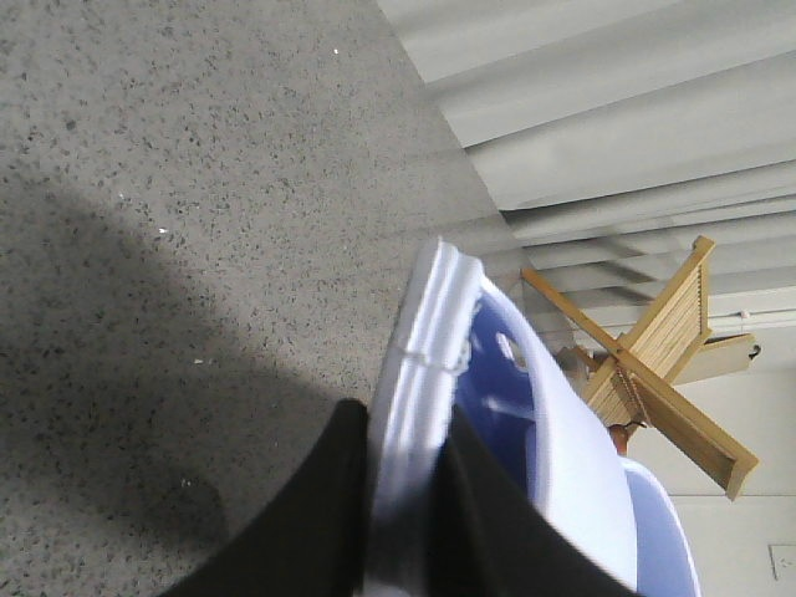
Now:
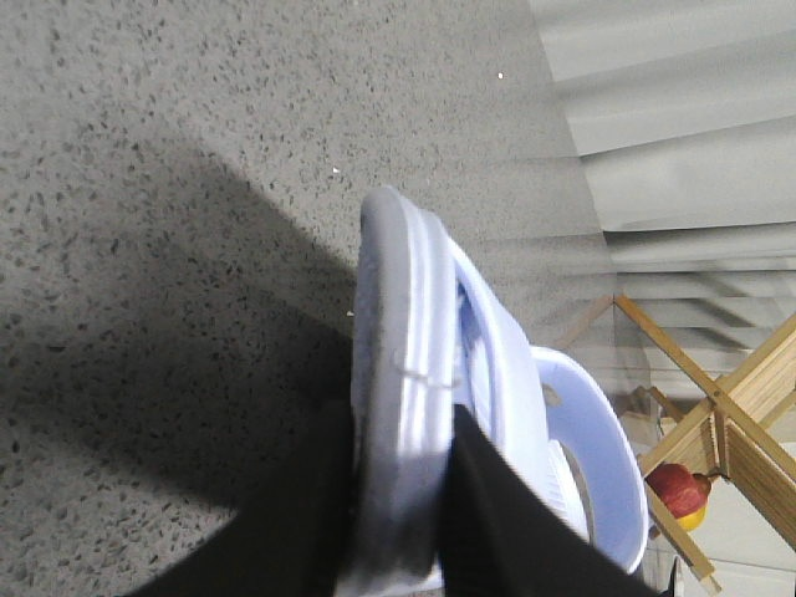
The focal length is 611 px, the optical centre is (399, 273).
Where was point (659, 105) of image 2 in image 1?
[525, 95]
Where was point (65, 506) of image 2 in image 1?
out of view
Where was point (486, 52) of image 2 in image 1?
[338, 75]
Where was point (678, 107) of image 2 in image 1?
[542, 95]
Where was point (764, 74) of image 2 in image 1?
[613, 58]
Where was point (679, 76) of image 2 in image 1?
[539, 67]
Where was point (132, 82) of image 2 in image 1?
out of view
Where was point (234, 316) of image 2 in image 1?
[64, 396]
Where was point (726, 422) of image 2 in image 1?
[631, 376]
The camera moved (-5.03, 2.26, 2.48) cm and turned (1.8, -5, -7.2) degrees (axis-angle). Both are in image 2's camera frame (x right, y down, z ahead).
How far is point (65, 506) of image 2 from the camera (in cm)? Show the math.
Same point in image 1: out of view, so can't triangulate
Depth by eye ≈ 15.2 cm
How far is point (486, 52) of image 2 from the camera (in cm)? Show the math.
Same point in image 1: (338, 75)
Lens distortion: small
Without the rotation = (338, 75) rotated by (-1.8, 5, 7.2) degrees = (415, 94)
Disparity in x = 415 − 486 = -71 px
Pixels from centre = 415 − 399 = 16 px
Depth = (focal length × move right − pixels from centre × move ahead) / disparity = (611 × (-5.03) − 16 × 2.48) / (-71) = (-3073.33 − 39.68) / (-71) = -3113.01 / (-71) = 43.8 cm
